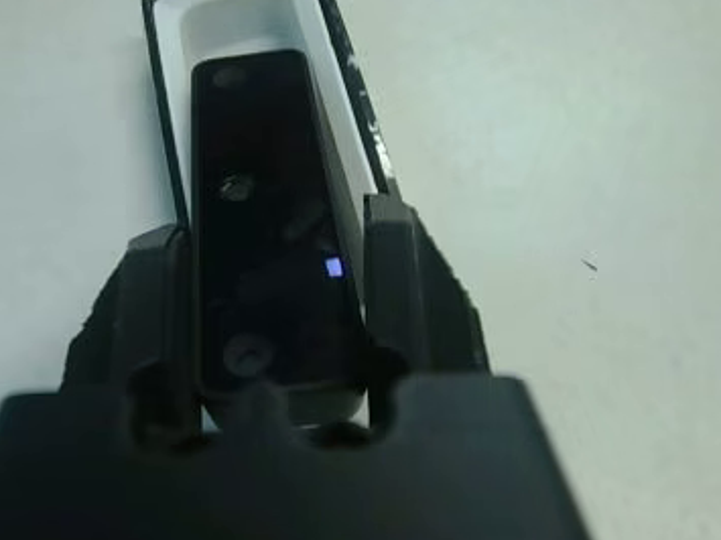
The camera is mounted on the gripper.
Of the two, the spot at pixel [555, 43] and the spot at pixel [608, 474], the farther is the spot at pixel [555, 43].
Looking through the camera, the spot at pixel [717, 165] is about 0.167 m away.
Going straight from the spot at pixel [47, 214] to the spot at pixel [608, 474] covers 0.149 m.
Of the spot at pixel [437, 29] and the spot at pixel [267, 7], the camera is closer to the spot at pixel [267, 7].
